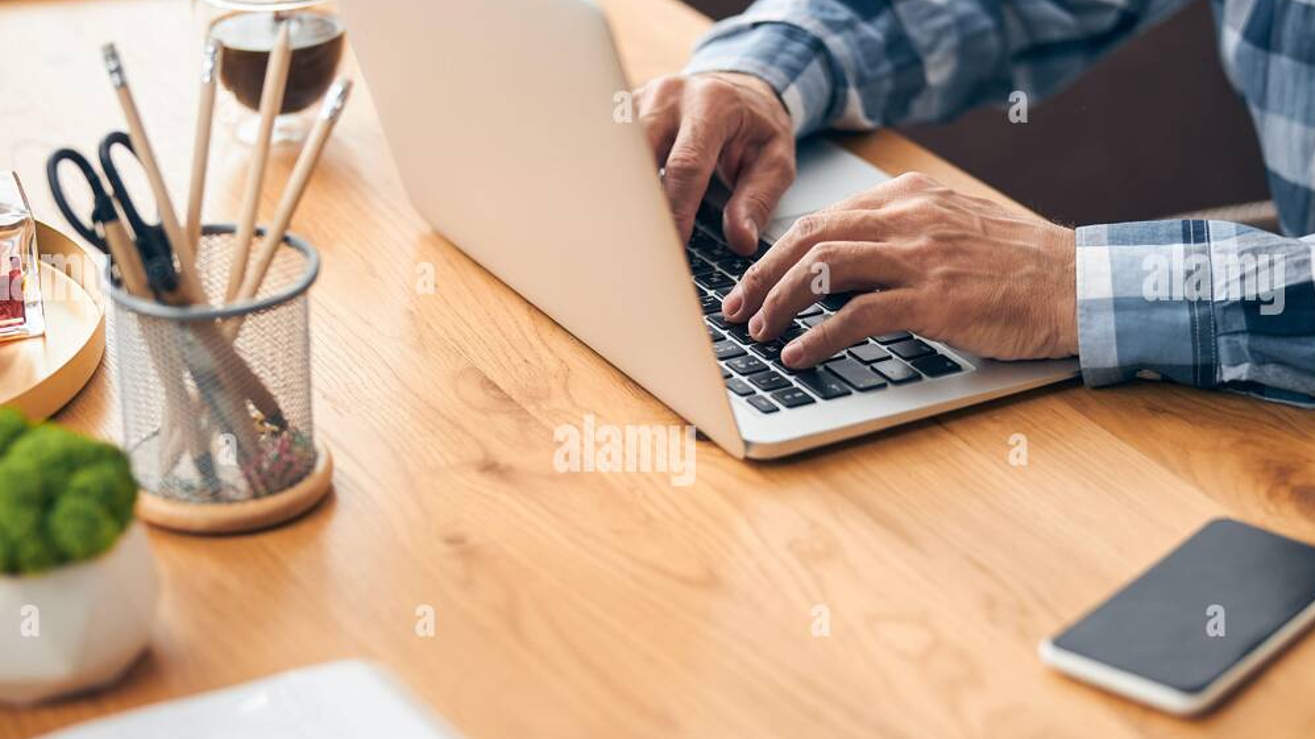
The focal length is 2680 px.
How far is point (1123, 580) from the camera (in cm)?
106.3
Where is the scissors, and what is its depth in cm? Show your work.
Position in the image: (137, 279)
Edge pixels: (95, 152), (208, 485)
Apparent size = √((208 − 95)² + (485 − 152)²) = 352 px
Real size ≈ 14.0 cm
Depth = focal length × real size ÷ apparent size = 2680 × 14.0 ÷ 352 = 106.6 cm
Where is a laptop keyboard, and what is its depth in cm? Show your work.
Position in the image: (763, 357)
Edge pixels: (692, 279), (966, 372)
Apparent size = √((966 − 692)² + (372 − 279)²) = 289 px
Real size ≈ 12.9 cm
Depth = focal length × real size ÷ apparent size = 2680 × 12.9 ÷ 289 = 119.6 cm
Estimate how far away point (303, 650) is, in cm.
102.4
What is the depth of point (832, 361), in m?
1.193
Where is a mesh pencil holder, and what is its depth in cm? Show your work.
Position in the image: (220, 395)
Edge pixels: (218, 530), (228, 224)
Apparent size = √((228 − 218)² + (530 − 224)²) = 306 px
Real size ≈ 12.3 cm
Depth = focal length × real size ÷ apparent size = 2680 × 12.3 ÷ 306 = 107.7 cm
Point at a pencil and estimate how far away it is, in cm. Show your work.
Position in the image: (258, 160)
Edge pixels: (228, 303), (286, 25)
Apparent size = √((286 − 228)² + (303 − 25)²) = 284 px
Real size ≈ 11.6 cm
Depth = focal length × real size ÷ apparent size = 2680 × 11.6 ÷ 284 = 109.5 cm
